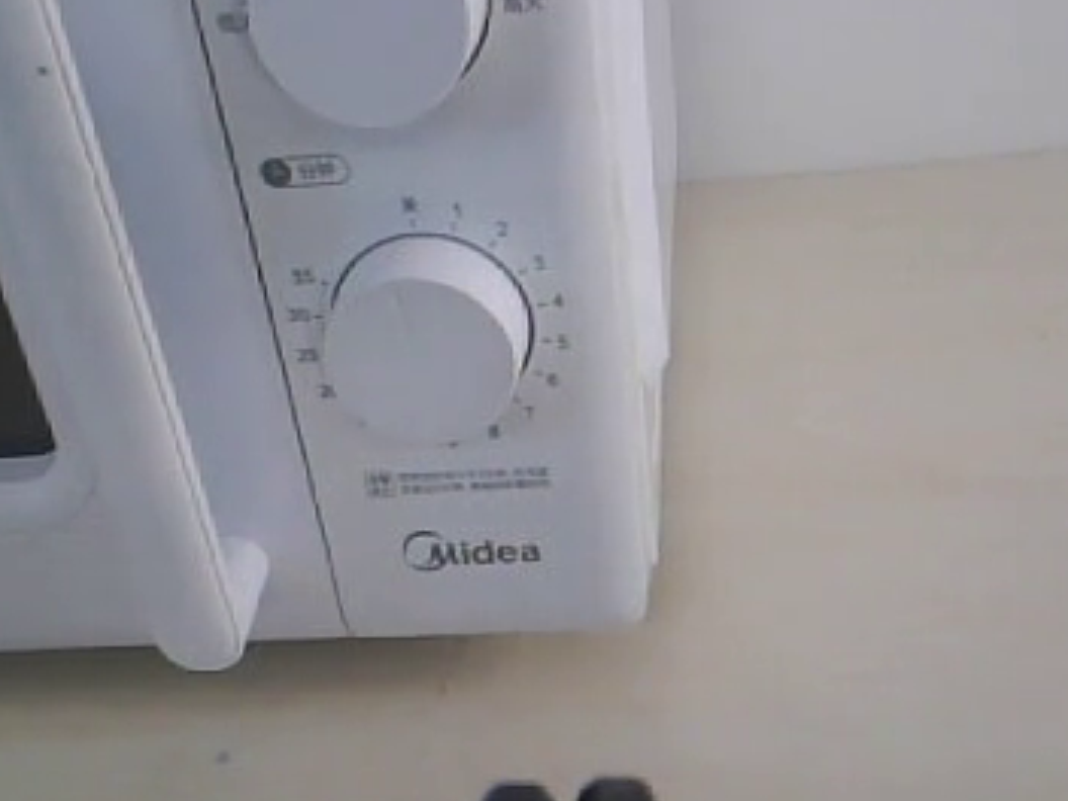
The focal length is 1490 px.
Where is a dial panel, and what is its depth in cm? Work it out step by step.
Location: (432, 341)
Edge pixels: (256, 237), (614, 189)
Span in pixels = sqrt((614 - 256)^2 + (237 - 189)^2) = 361 px
Physical span: about 7.9 cm
Distance = focal length * physical span / span in pixels = 1490 * 7.9 / 361 = 32.6 cm
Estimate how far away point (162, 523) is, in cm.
33.9
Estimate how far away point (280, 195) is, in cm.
32.2
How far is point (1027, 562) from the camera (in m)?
0.430
